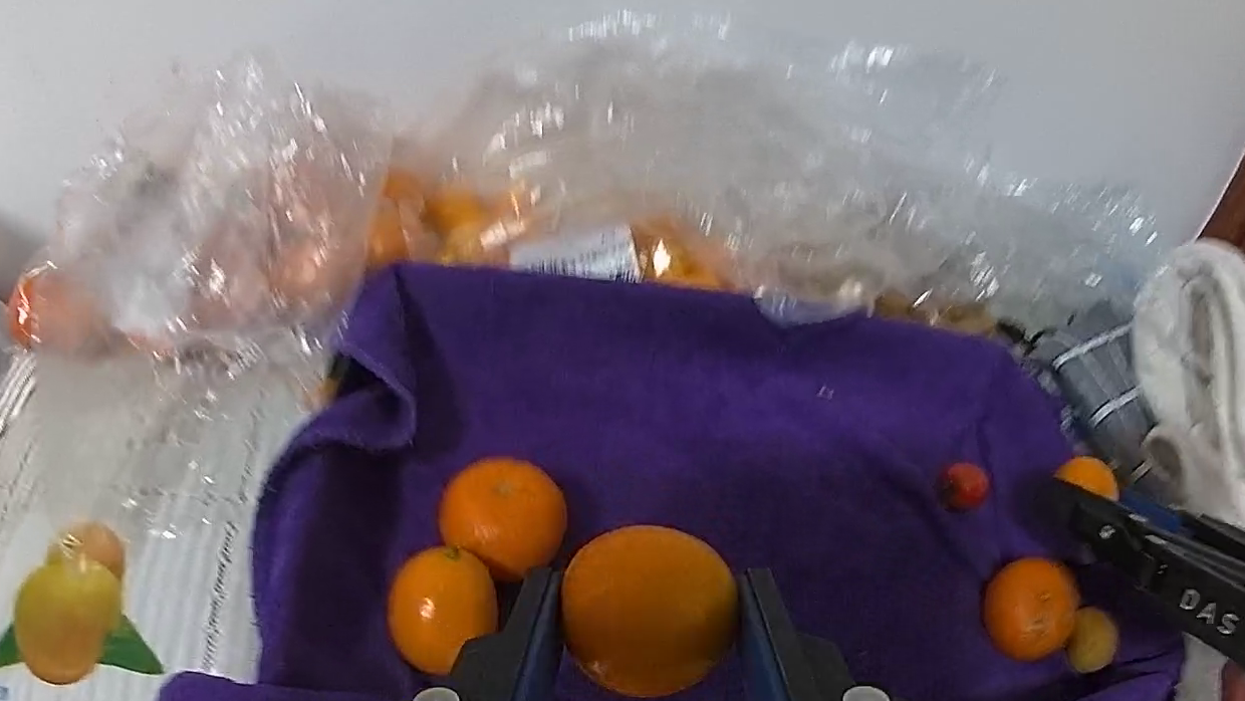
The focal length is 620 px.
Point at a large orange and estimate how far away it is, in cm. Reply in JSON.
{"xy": [649, 607], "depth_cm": 10.4}
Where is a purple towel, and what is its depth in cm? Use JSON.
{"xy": [709, 416], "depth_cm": 26.2}
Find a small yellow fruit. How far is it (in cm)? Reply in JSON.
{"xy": [1092, 637], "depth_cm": 19.8}
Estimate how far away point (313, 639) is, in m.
0.140
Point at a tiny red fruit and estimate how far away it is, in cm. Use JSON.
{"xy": [962, 486], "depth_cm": 24.4}
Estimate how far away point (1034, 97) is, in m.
0.321
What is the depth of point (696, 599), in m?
0.107
